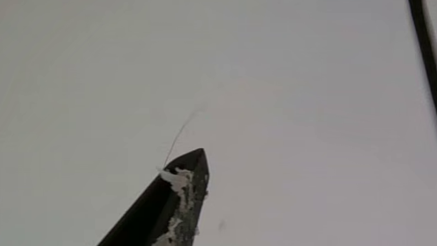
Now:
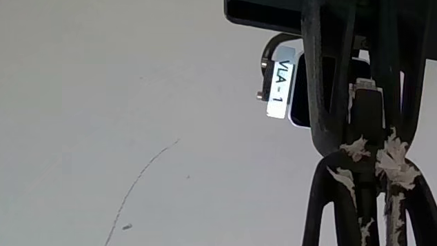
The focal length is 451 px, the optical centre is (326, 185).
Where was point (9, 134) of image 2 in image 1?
[30, 113]
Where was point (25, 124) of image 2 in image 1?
[43, 101]
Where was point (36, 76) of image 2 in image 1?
[43, 44]
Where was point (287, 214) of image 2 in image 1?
[330, 168]
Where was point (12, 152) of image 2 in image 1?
[37, 134]
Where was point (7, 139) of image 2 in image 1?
[28, 120]
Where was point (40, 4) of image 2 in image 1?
out of view
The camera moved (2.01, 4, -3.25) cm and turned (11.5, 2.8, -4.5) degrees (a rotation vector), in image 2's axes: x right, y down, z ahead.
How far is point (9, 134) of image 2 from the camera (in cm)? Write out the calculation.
Match in image 1: (30, 113)
Lens distortion: small
Without the rotation = (30, 113) rotated by (-11.5, -2.8, 4.5) degrees = (6, 179)
Parallax in y = 179 − 134 = 45 px
Pixels from centre = 179 − 185 = -6 px
Depth = (focal length × move down − pixels from centre × move ahead) / parallax = (451 × 4 − (-6) × (-3.25)) / 45 = (1804 − 19.5) / 45 = 1784.5 / 45 = 39.7 cm
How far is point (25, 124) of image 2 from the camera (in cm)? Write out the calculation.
Match in image 1: (43, 101)
Lens distortion: small
Without the rotation = (43, 101) rotated by (-11.5, -2.8, 4.5) degrees = (22, 168)
Parallax in y = 168 − 124 = 44 px
Pixels from centre = 168 − 185 = -17 px
Depth = (focal length × move down − pixels from centre × move ahead) / parallax = (451 × 4 − (-17) × (-3.25)) / 44 = (1804 − 55.25) / 44 = 1748.75 / 44 = 39.7 cm
